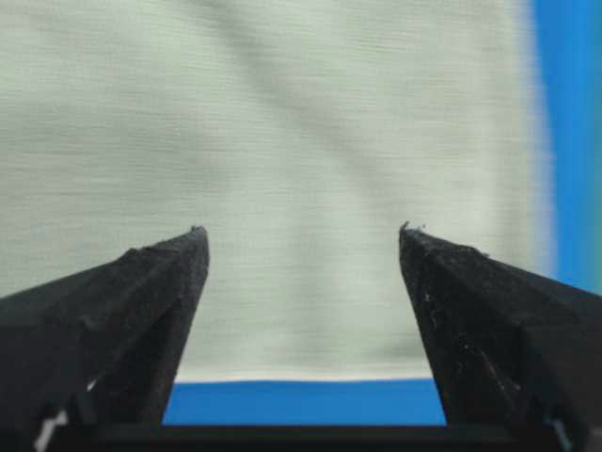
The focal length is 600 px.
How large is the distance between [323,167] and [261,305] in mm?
57

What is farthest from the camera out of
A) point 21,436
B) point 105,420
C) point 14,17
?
point 14,17

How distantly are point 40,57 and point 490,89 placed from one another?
0.165 m

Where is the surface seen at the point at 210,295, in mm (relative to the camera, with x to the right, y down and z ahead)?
(-30, 27, 220)

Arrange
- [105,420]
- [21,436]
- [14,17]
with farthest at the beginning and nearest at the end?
[14,17]
[105,420]
[21,436]

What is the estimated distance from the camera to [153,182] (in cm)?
20.8

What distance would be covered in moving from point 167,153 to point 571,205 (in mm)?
169

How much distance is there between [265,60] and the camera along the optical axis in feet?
0.675

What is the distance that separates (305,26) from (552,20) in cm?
10.4

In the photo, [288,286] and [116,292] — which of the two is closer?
[116,292]

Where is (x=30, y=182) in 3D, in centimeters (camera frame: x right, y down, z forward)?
(-8.5, -1.3, 19.6)

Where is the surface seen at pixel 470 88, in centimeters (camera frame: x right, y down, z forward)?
(7.0, -5.2, 23.3)

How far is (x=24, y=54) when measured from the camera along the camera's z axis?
19.2cm

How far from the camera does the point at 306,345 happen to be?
0.233 m

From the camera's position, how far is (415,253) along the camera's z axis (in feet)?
0.485

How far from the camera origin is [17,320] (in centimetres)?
9.5

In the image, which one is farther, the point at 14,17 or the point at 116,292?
the point at 14,17

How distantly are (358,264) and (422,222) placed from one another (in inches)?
1.22

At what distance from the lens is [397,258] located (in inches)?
9.36

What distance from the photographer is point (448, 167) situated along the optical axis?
0.776ft

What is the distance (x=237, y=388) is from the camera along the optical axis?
22.9 centimetres

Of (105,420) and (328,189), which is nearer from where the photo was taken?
(105,420)

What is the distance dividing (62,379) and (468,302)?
72 millimetres
